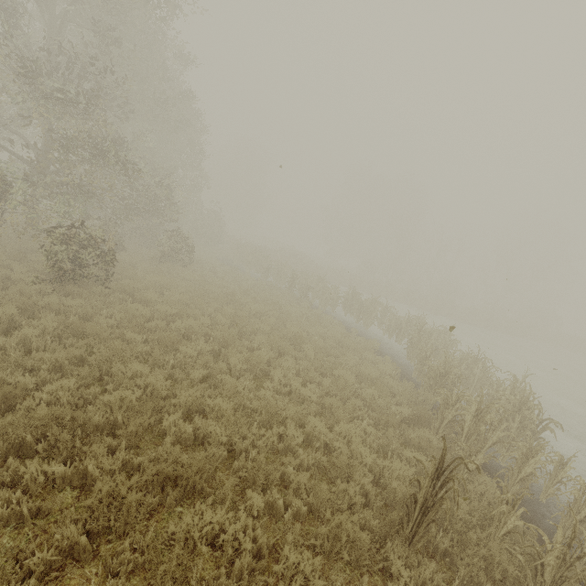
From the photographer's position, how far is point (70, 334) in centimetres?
737

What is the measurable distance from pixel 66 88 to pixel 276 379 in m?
12.8

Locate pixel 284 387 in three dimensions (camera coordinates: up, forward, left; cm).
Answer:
(-264, 816, 24)

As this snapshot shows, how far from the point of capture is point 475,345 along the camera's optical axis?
22938 mm

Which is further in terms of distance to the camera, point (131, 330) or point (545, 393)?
point (545, 393)

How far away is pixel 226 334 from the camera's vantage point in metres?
9.51

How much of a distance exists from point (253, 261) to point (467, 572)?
21.2 meters

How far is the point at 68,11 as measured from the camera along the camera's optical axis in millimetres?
12531

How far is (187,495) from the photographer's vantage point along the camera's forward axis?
14.7 ft

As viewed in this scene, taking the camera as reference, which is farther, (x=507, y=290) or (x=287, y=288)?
(x=507, y=290)

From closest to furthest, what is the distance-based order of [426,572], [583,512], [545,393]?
[426,572], [583,512], [545,393]

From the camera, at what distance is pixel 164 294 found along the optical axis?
42.1 ft

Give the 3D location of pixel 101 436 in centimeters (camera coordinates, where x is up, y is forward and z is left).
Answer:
(-248, 507, 332)

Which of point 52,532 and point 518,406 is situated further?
point 518,406

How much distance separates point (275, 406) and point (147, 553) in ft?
10.4

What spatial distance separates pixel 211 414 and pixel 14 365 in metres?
4.04

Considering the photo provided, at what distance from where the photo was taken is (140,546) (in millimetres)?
3592

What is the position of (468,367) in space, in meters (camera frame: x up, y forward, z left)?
(-3.13, 12.28, -7.35)

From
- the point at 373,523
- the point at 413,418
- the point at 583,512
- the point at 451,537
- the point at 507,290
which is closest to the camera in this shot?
the point at 373,523

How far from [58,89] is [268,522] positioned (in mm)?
14153
